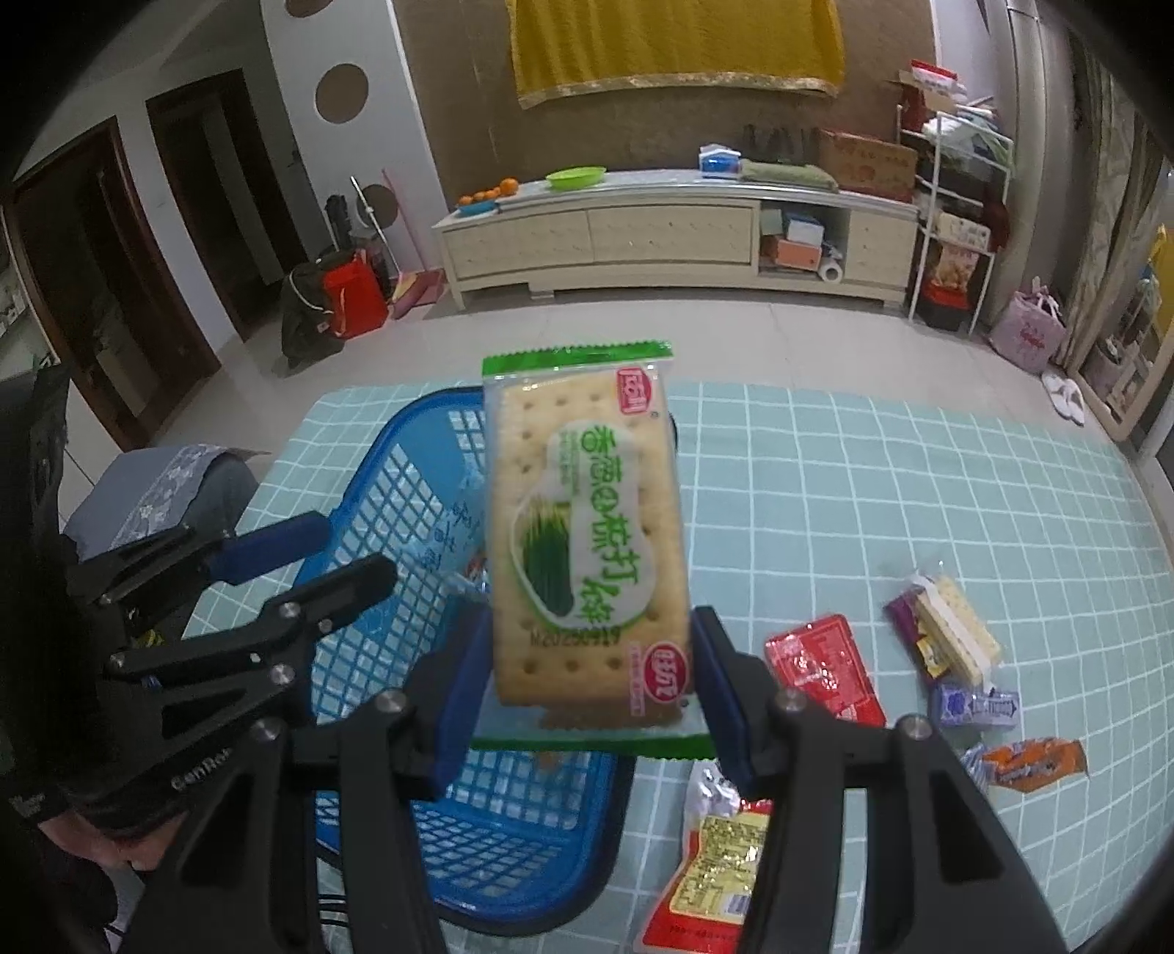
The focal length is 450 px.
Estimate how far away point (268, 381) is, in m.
1.538
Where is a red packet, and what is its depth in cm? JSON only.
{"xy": [822, 668], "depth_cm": 22.6}
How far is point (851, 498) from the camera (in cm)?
30.0
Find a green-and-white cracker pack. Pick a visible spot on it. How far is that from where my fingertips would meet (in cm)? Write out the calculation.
Where the fingertips would meet: pixel (595, 621), depth ≈ 12.9 cm
Green-and-white cracker pack: pixel (588, 551), depth ≈ 11.6 cm
Forward = object depth − fingertip depth = 11.6 − 12.9 = -1.3 cm
Right of the fingertips ≈ -0.2 cm
Down from the fingertips ≈ -2.3 cm
Distance = √(forward² + right² + down²) = √((-1.3)² + (-0.2)² + (-2.3)²) = 2.6 cm
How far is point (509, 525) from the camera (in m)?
0.123
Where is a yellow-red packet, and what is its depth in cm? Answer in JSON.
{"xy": [712, 867], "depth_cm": 16.7}
